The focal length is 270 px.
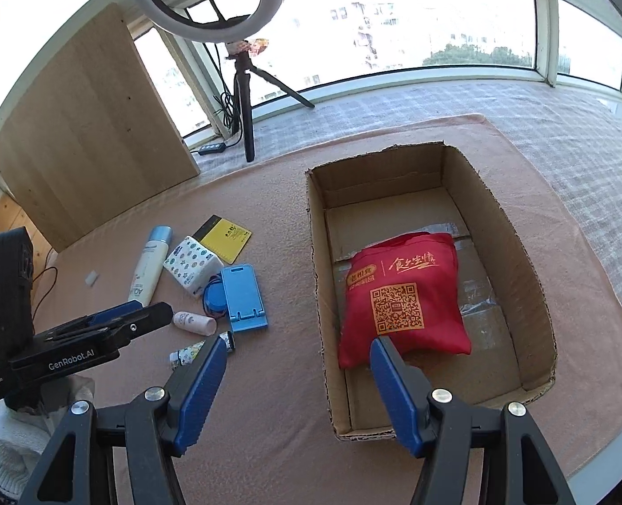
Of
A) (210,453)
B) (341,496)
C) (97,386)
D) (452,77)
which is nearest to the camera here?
(341,496)

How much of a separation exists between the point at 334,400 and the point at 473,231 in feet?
0.697

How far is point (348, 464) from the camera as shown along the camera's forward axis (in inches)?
6.73

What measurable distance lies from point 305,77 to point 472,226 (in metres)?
0.475

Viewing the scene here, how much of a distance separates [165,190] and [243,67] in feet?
0.938

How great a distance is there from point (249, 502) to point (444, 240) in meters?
0.292

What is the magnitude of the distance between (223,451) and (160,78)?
2.144 ft

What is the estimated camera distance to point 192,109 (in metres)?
0.516

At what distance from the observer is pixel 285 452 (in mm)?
188

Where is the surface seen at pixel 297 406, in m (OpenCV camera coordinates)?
(-0.011, 0.133, 0.211)

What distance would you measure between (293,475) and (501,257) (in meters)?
0.261

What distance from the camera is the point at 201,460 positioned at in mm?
193

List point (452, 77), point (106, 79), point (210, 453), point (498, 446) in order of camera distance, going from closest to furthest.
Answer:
point (498, 446), point (210, 453), point (106, 79), point (452, 77)

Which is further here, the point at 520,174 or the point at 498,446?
the point at 520,174

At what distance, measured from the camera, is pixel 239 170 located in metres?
0.429

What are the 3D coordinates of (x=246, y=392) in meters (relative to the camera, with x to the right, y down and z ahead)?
(-0.059, 0.131, 0.228)

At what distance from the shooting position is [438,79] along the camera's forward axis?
0.486 meters

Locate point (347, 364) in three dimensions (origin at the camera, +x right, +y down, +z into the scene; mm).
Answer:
(29, 85, 196)

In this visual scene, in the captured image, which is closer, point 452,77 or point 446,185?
point 446,185

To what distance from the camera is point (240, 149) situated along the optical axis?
0.490 metres

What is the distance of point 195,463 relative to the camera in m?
0.192

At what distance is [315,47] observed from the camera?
0.462m

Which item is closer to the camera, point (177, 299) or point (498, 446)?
point (498, 446)
